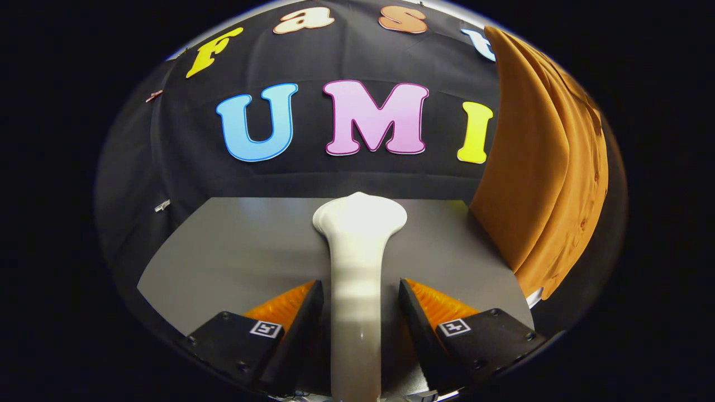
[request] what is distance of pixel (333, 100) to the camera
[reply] 49.3 centimeters
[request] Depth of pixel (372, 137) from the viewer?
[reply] 58.9 centimeters
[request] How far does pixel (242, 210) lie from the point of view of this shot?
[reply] 28.8 centimeters
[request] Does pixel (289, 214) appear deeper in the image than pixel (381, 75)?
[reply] Nope
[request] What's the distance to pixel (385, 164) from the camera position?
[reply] 65.9 centimeters
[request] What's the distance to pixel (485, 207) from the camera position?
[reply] 22.2 centimeters
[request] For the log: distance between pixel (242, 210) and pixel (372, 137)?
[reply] 48.8 centimeters
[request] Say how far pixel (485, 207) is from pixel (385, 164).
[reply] 48.2 centimeters
